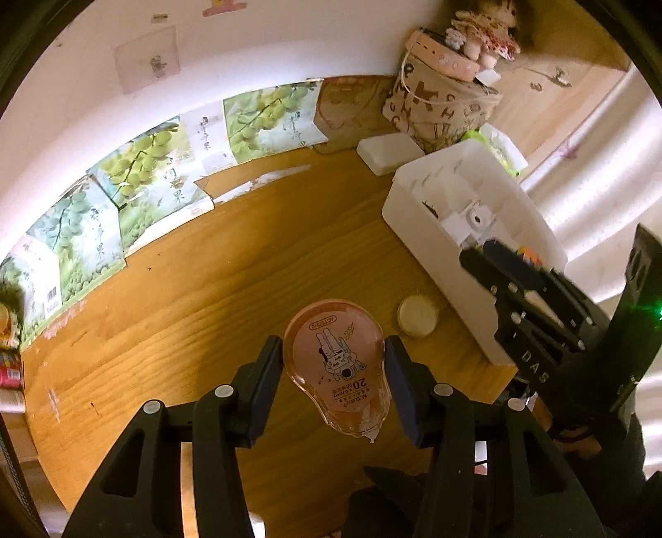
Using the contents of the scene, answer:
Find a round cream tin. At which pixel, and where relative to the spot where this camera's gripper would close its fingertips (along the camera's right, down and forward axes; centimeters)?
[418,317], offset (10.8, 1.5, 16.9)

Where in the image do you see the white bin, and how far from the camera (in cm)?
[430,248], 29.4 cm

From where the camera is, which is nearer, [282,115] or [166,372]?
[166,372]

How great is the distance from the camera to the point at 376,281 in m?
0.319

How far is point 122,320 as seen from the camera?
0.242 metres

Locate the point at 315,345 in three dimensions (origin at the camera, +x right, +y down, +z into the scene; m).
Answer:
(-0.007, 0.030, 0.108)

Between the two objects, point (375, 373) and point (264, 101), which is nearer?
point (375, 373)

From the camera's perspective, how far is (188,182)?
31.9cm

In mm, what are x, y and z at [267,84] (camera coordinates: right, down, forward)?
(-90, -269, 273)

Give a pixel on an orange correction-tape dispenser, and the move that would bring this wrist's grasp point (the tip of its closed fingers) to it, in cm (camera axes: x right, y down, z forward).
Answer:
[337, 366], offset (0.3, 0.5, -2.4)

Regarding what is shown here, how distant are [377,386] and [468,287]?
0.218 m

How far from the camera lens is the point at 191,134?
0.277 meters

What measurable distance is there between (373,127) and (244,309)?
39.7 cm

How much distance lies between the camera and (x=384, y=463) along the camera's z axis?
24.2 cm

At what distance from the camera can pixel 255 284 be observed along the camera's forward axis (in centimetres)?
29.1

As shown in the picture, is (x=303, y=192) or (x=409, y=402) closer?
(x=409, y=402)

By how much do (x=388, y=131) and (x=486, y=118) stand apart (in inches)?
8.51

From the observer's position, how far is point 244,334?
0.886 ft

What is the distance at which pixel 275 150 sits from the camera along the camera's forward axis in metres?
0.363

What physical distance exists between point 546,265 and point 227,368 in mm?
541
